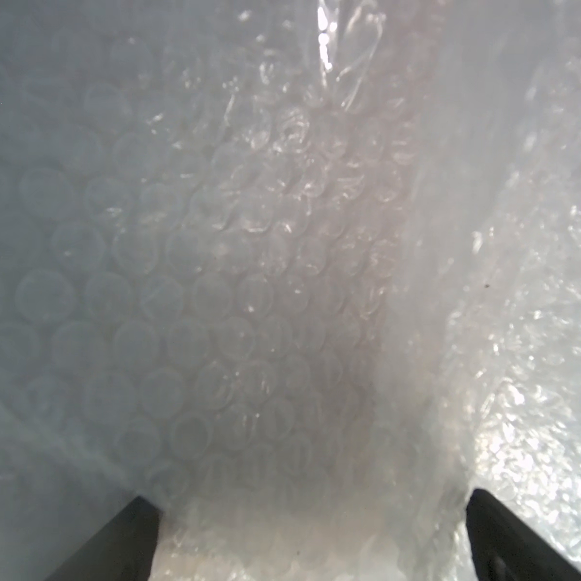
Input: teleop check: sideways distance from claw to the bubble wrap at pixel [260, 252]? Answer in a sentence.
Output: I'd say 14 mm left.
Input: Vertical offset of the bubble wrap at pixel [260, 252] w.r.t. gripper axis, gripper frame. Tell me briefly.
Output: A correction of 61 mm up.
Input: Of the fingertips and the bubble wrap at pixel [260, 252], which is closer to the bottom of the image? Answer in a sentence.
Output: The fingertips are nearer the bottom of the image than the bubble wrap at pixel [260, 252].
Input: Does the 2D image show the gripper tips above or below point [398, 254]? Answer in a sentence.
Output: In the 2D image, the gripper tips are below point [398, 254].
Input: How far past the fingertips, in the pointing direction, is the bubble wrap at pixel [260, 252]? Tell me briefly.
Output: 20 mm ahead.
